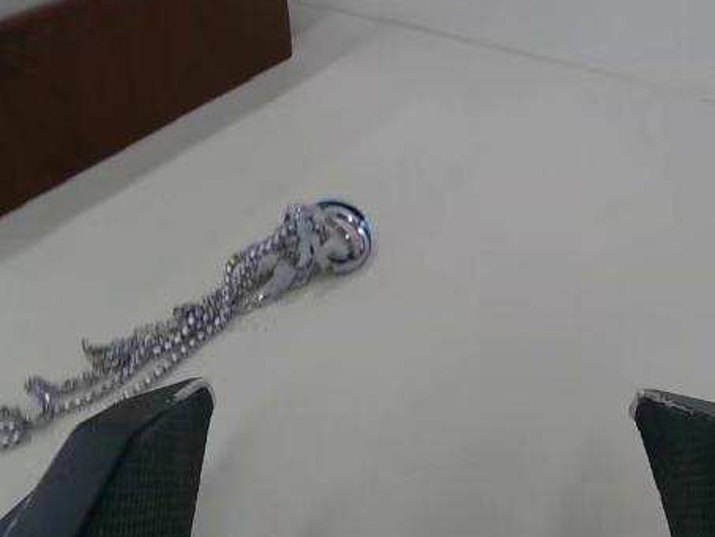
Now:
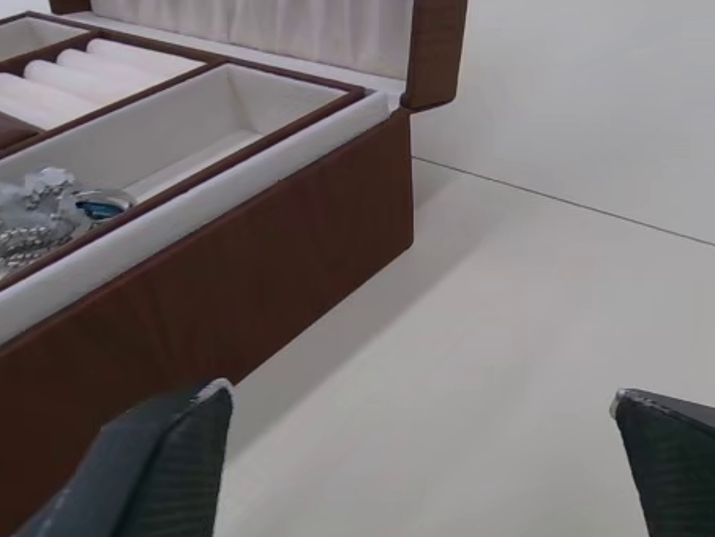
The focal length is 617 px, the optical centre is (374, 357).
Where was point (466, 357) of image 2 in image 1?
[331, 118]
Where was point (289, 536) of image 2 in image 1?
[186, 217]
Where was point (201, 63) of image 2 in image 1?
out of view
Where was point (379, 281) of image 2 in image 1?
[265, 77]
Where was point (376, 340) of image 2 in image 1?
[260, 111]
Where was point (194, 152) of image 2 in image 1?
out of view
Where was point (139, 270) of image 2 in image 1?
[55, 2]
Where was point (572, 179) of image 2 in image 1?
[434, 10]
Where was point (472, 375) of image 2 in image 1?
[335, 127]
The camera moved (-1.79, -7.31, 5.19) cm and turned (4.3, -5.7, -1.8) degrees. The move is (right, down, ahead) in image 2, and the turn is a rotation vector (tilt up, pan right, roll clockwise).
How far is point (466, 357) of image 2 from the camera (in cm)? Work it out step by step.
Match in image 1: (331, 118)
Lens distortion: small
With the camera's turn undone = (331, 118) rotated by (-4.3, 5.7, 1.8) degrees = (399, 170)
Shift in y = 170 - 357 = -187 px
Pixels from centre = 170 - 357 = -187 px
Depth = (focal length · move down - pixels from centre · move ahead) / shift = (617 · (-7.31) - (-187) · 5.19) / (-187) = (-4510.27 - (-970.53)) / (-187) = -3539.74 / (-187) = 18.9 cm
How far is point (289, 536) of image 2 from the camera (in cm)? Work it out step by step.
Match in image 1: (186, 217)
Lens distortion: small
With the camera's turn undone = (186, 217) rotated by (-4.3, 5.7, 1.8) degrees = (257, 263)
Shift in y = 263 - 536 = -273 px
Pixels from centre = 263 - 357 = -94 px
Depth = (focal length · move down - pixels from centre · move ahead) / shift = (617 · (-7.31) - (-94) · 5.19) / (-273) = (-4510.27 - (-487.86)) / (-273) = -4022.41 / (-273) = 14.7 cm
